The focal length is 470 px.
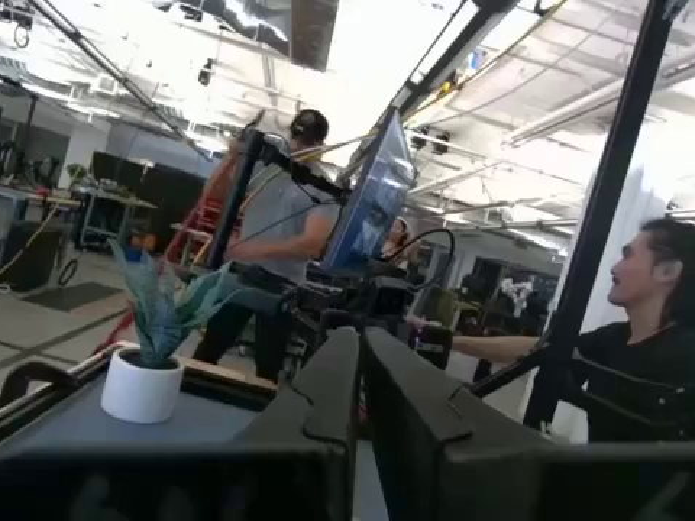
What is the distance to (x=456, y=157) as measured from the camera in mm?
4931

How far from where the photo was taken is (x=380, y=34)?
360.5cm

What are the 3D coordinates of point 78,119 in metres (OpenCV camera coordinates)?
(-2.902, -1.526, 4.875)

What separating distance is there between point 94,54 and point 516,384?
5.347 metres

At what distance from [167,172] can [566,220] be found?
4.186 meters

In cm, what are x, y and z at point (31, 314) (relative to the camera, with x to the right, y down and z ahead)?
(-230.1, 39.5, 324.5)

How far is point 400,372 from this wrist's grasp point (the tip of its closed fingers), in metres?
0.029

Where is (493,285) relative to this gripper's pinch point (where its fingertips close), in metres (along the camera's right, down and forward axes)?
(1.461, 0.238, 4.736)

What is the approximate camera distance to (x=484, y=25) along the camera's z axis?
223.6 centimetres

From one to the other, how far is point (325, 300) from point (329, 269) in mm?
310

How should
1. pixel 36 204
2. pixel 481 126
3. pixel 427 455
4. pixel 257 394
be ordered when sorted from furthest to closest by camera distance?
pixel 481 126
pixel 36 204
pixel 257 394
pixel 427 455

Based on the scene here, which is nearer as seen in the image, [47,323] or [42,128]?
[47,323]

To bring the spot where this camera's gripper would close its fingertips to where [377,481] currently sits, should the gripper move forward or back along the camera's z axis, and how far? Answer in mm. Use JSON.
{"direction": "forward", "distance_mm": 519}

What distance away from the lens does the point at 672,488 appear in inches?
1.46

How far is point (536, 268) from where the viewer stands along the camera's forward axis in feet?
16.030

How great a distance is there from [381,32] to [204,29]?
1930 millimetres

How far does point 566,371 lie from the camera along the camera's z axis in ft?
2.611

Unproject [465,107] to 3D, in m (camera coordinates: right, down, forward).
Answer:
(1.087, -1.417, 4.431)

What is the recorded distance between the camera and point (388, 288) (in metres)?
0.664

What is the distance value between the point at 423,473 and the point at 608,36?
368.9cm

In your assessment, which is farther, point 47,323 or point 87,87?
point 87,87

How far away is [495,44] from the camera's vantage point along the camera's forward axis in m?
3.314

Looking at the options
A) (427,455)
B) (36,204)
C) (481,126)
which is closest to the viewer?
(427,455)

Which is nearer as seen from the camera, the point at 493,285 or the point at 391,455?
the point at 391,455

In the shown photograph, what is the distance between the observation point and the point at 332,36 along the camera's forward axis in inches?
138.27

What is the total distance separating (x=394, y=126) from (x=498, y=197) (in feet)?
12.903

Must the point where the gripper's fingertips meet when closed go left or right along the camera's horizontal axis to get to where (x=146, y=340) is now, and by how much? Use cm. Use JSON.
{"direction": "left", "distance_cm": 27.1}
